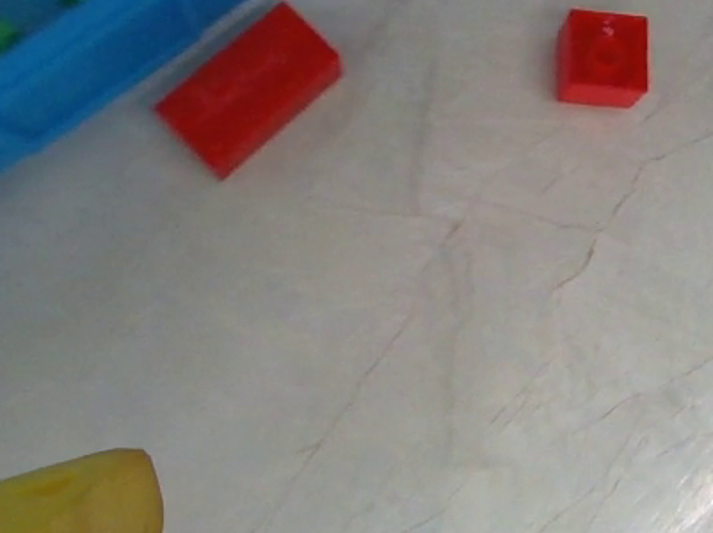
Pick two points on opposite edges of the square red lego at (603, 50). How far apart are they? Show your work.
Physical size: about 3.6 cm
Opposite edges: (601, 105), (606, 11)
Apparent size = sqrt((606 - 601)^2 + (105 - 11)^2) = 94 px
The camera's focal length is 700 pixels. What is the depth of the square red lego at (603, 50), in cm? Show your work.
Distance = focal length * physical size / apparent size = 700 * 3.6 / 94 = 26.8 cm
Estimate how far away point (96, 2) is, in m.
0.22
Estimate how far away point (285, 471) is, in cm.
24.9
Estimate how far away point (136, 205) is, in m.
0.26
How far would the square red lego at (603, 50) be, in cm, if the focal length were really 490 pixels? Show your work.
Distance = focal length * physical size / apparent size = 490 * 3.6 / 94 = 18.8 cm
